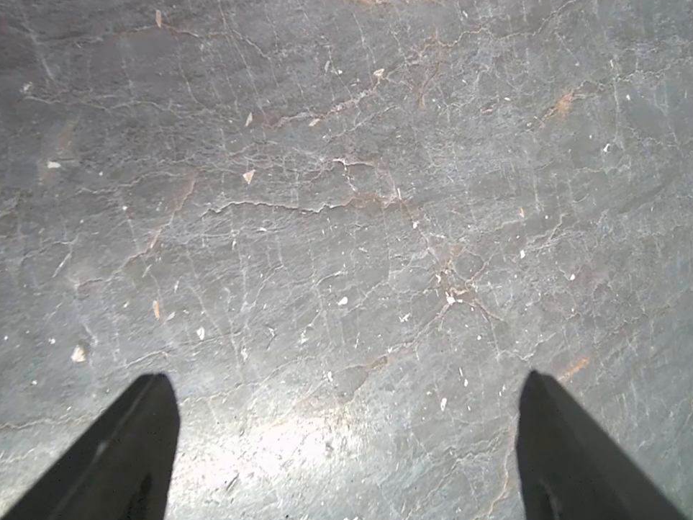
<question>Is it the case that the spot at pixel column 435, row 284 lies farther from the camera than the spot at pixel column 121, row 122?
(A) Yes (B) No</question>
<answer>A</answer>
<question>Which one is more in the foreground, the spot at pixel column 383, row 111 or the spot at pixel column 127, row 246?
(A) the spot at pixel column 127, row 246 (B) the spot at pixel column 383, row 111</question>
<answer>A</answer>
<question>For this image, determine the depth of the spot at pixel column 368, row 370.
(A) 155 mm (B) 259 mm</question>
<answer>B</answer>
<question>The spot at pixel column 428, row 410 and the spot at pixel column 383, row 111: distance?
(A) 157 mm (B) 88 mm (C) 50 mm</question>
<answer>A</answer>
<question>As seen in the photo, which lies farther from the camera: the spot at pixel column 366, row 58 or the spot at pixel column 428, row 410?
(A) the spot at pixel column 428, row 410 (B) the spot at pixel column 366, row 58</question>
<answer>A</answer>
